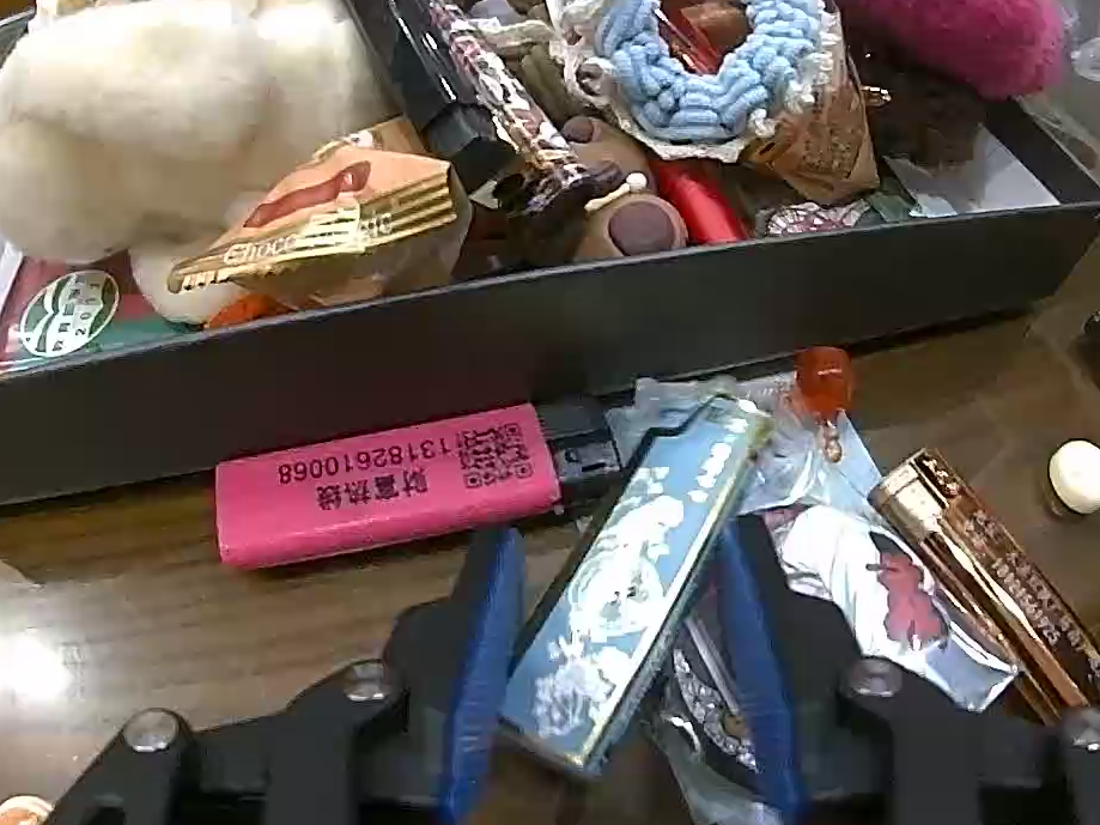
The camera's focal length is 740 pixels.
[request] Taking x as the pixel column, increasing rightward, which object would argmax over x return: the blue patterned lighter at (642, 584) or the pink lighter at (390, 489)?
[reply] The blue patterned lighter
[request] If a zoomed-in crop is centered on the blue patterned lighter at (642, 584) and I want it on the pink lighter at (390, 489) instead, which way do I slide the crop, left or right?
[reply] Left
